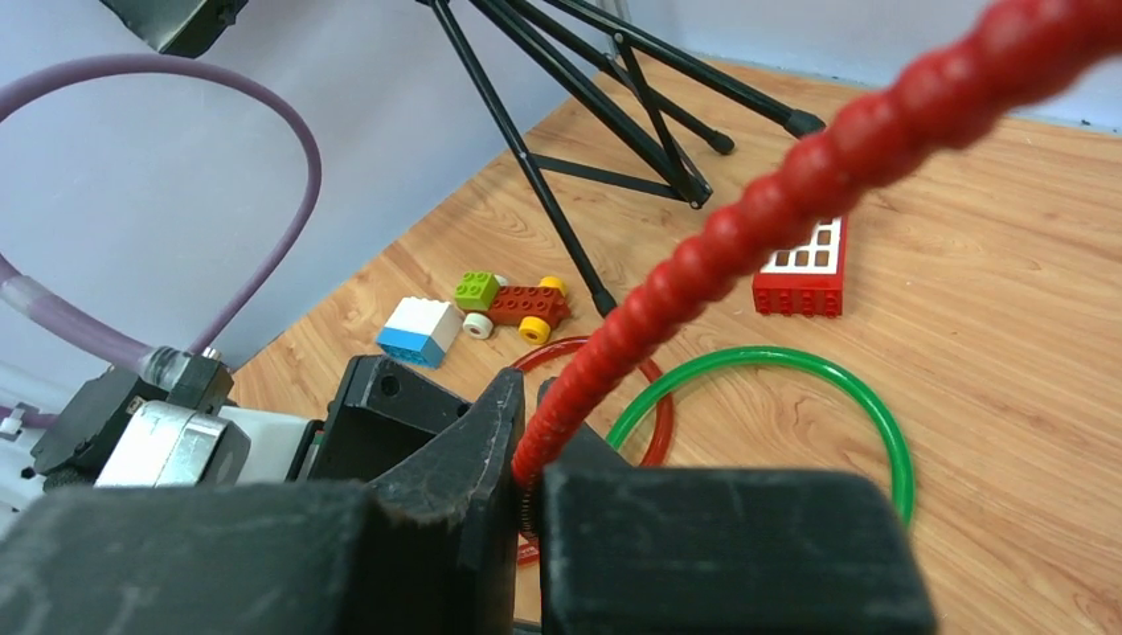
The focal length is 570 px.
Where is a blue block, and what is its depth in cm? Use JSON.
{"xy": [410, 347], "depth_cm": 53.7}
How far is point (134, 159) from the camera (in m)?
0.57
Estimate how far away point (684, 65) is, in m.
0.40
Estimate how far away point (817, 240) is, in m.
0.44
